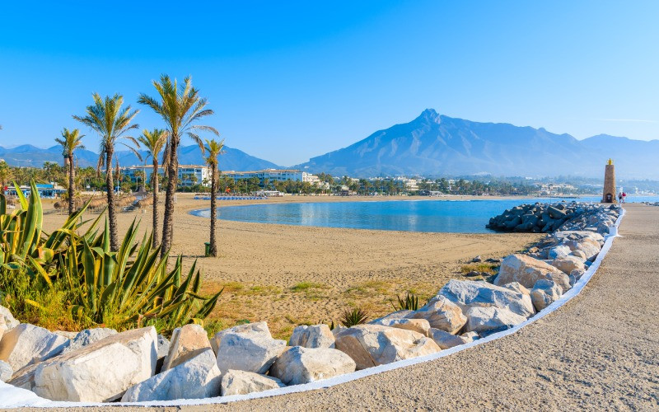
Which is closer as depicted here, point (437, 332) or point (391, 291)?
point (437, 332)

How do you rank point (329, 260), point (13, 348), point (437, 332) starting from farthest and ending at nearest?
1. point (329, 260)
2. point (437, 332)
3. point (13, 348)

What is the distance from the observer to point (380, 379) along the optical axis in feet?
10.2

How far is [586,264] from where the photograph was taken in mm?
8328

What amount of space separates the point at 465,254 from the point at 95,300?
16.9 meters

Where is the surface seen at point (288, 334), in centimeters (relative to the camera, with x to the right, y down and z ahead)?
(-71, 224, 727)

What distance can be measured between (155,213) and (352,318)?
15.1 meters

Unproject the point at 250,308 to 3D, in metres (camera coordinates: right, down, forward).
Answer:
(-1.83, 2.37, 9.66)

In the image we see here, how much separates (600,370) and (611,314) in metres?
1.89

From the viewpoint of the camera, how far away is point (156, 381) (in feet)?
9.49

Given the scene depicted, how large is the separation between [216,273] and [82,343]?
10.8 metres

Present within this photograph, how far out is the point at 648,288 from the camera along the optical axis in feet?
20.2

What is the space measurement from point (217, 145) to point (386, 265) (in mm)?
9275

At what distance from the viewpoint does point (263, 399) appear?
280 centimetres

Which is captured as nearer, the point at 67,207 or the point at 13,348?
the point at 13,348

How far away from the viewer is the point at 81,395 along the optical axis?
2.77m

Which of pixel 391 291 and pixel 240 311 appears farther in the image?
pixel 391 291

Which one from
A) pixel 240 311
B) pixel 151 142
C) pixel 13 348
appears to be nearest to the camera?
pixel 13 348

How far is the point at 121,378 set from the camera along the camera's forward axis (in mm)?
2953

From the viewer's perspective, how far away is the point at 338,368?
129 inches

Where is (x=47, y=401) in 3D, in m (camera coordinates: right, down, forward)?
(-1.80, 1.25, 2.67)

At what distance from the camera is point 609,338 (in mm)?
4039

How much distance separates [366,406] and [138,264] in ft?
11.5
